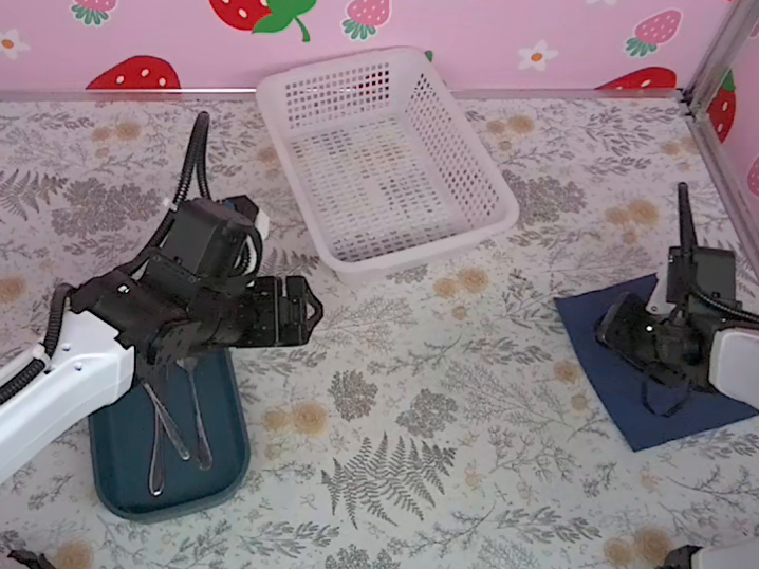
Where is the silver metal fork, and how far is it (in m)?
(163, 428), 0.891 m
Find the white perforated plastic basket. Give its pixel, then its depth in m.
(385, 170), 1.138 m
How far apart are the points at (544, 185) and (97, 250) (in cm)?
64.7
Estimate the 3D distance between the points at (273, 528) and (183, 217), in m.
0.40
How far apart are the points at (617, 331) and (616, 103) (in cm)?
50.7
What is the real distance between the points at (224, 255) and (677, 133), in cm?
86.4
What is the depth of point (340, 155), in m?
1.16
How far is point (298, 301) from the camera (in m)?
0.73
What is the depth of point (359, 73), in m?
1.16
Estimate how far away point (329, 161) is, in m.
1.15
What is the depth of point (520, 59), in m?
1.23
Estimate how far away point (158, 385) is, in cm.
91.9
